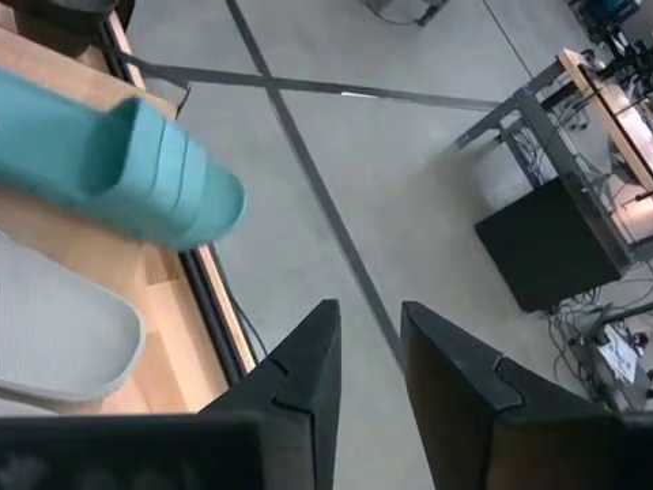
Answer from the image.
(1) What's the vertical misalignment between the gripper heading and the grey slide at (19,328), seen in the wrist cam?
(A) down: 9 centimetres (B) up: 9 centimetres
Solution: (A)
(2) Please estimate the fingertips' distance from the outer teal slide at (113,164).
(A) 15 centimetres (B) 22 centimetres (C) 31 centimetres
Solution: (C)
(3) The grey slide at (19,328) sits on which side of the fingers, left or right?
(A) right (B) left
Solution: (B)
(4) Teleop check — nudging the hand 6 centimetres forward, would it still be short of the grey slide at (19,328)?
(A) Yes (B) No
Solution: (A)
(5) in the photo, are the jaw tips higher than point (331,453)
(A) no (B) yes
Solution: (B)
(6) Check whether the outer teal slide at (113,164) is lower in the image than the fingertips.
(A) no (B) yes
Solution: (A)
